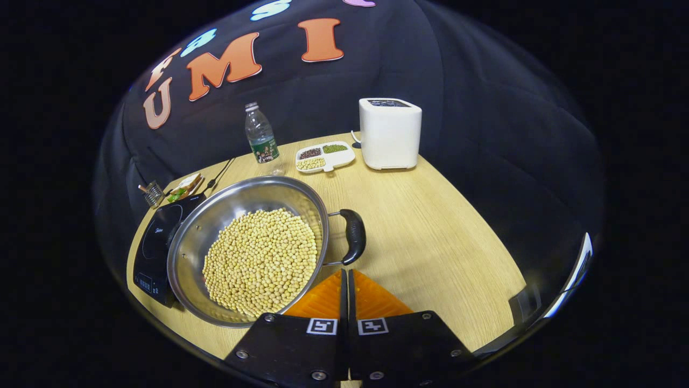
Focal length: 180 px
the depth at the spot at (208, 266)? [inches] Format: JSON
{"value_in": 8.1}
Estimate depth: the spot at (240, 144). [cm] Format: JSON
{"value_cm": 62.2}
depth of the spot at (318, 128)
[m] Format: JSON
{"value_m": 0.672}
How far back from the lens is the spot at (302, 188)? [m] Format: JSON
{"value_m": 0.256}
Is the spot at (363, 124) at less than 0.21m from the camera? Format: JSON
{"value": false}
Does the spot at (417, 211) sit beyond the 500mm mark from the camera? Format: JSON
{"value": false}
